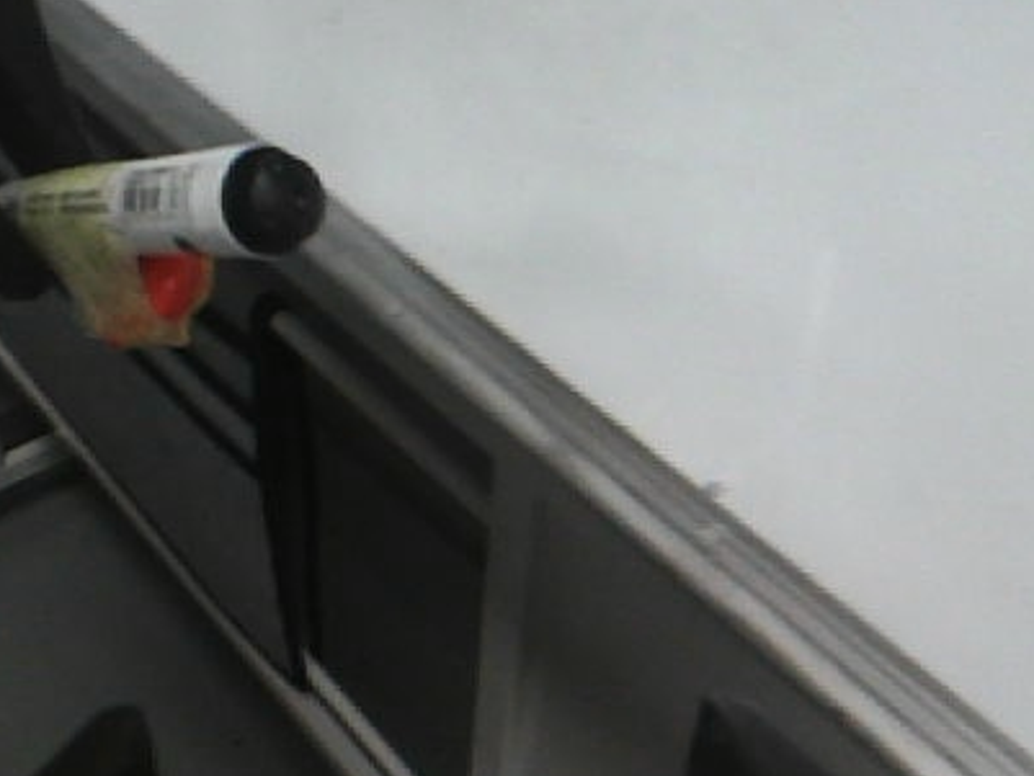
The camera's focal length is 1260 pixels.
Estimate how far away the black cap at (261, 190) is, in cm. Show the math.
Actual size ≈ 1.5 cm
Opposite edges: (234, 163), (308, 237)
Size in pixels = √((308 - 234)² + (237 - 163)²) = 105 px
Depth = focal length · actual size / size in pixels = 1260 · 1.5 / 105 = 18.0 cm
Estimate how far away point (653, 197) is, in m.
0.30
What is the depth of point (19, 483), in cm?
137.8
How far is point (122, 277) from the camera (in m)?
0.22
